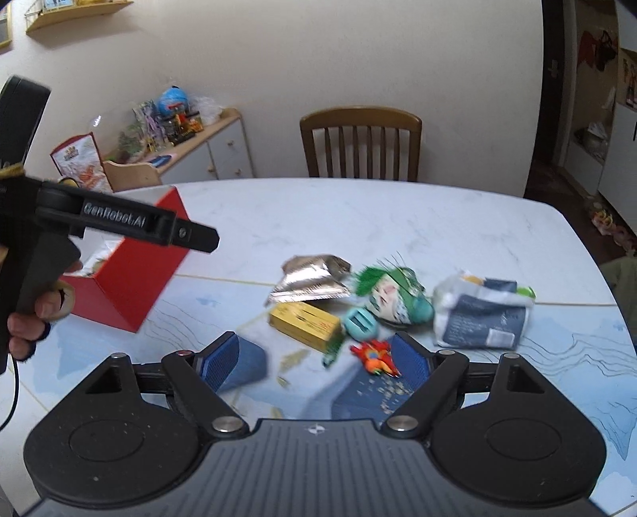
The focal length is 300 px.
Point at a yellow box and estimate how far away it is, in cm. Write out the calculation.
Position in the image: (310, 325)
Endpoints: (274, 307), (341, 340)
Size in the image = sqrt((341 - 274)^2 + (340 - 307)^2) = 75 px
Physical size ≈ 8.0 cm
Depth = focal length * physical size / size in the image = 300 * 8.0 / 75 = 32.0 cm
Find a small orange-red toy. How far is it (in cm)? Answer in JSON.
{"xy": [374, 354], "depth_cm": 28.2}
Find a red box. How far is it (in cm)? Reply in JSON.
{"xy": [118, 297], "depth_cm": 31.7}
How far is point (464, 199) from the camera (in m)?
0.498
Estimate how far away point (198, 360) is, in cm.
9.0
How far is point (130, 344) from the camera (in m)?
0.334
